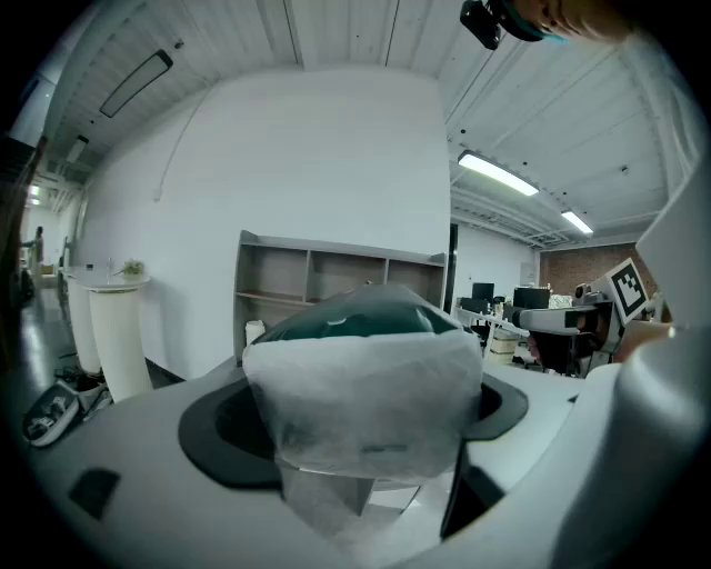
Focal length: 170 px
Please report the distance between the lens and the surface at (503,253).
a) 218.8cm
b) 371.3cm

b

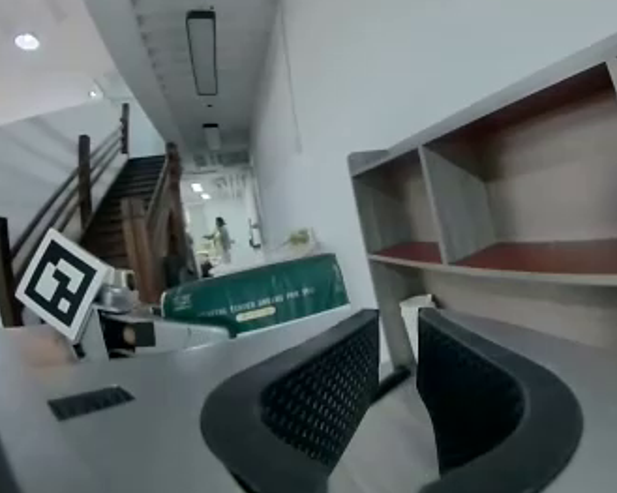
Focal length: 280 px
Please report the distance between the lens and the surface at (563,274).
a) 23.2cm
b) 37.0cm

a

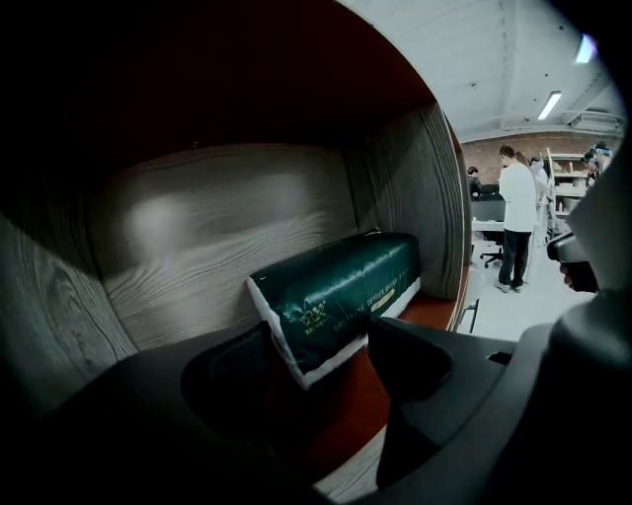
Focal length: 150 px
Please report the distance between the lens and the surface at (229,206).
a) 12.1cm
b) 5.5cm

a

